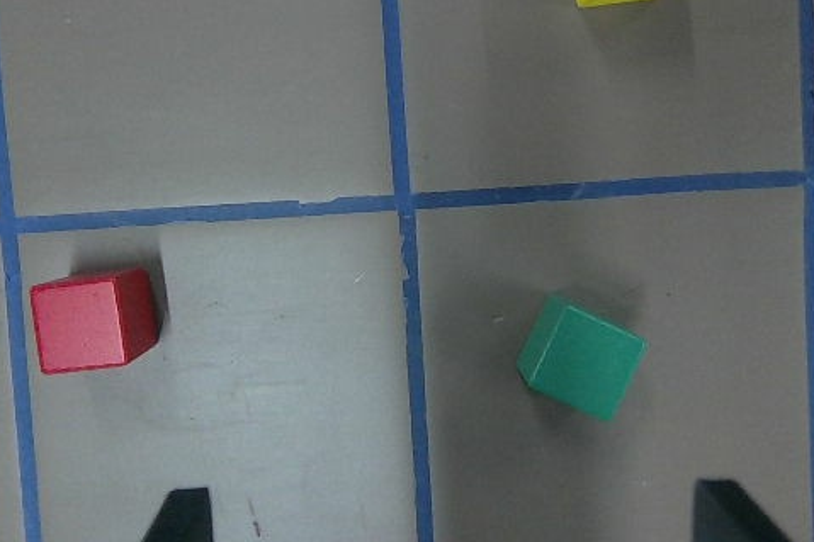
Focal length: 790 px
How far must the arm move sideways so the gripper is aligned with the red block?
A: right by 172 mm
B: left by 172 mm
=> B
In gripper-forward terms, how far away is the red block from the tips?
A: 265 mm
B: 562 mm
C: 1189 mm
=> A
